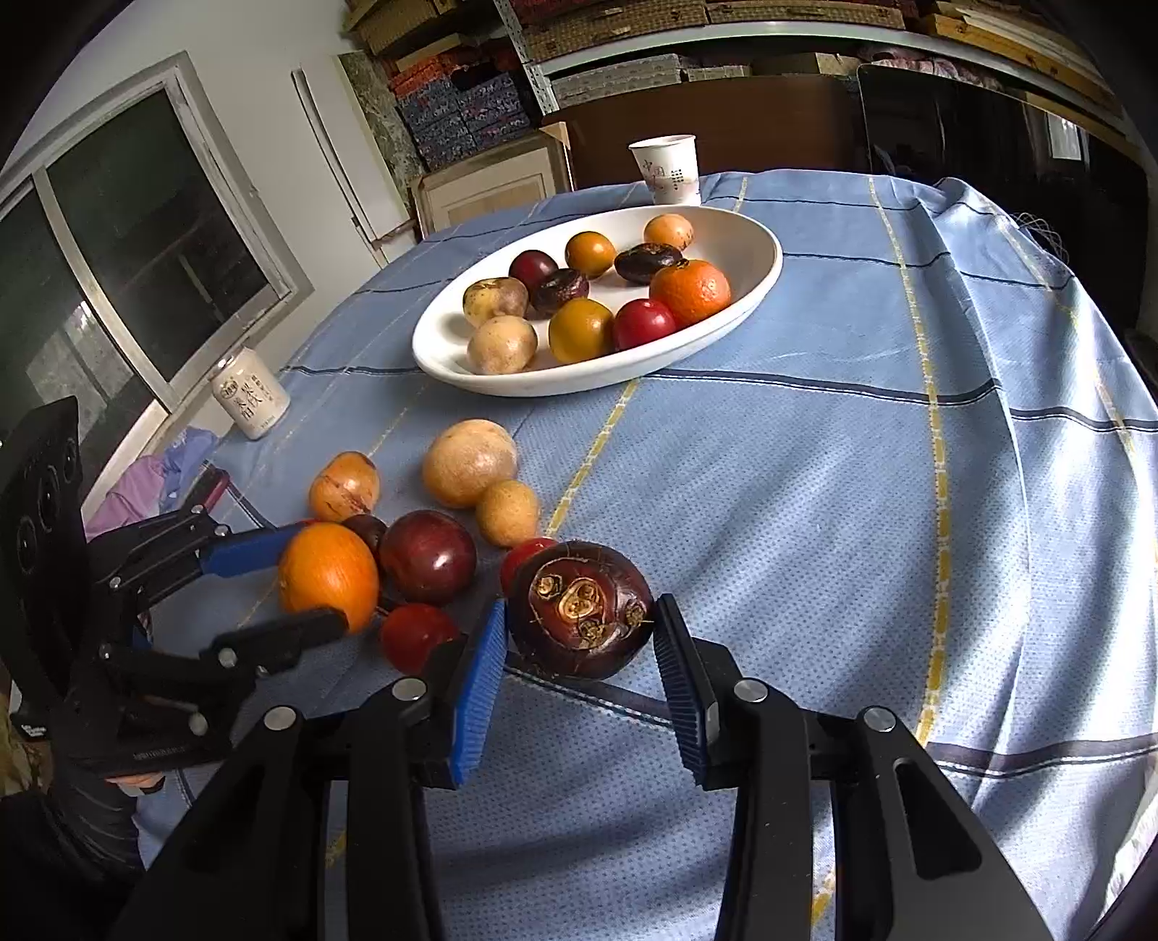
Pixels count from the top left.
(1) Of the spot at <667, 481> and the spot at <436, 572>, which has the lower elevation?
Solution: spot at <667, 481>
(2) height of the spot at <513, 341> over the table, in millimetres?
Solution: 32
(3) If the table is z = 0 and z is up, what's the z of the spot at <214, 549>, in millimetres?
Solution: 70
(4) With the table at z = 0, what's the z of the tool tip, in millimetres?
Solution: 27
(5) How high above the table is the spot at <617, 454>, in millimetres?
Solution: 0
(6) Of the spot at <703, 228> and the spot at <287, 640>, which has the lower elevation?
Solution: spot at <703, 228>
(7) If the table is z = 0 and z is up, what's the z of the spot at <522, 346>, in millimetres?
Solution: 27
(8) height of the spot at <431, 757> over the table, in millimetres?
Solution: 77
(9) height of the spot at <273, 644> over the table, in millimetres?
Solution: 53
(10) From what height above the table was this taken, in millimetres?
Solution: 145
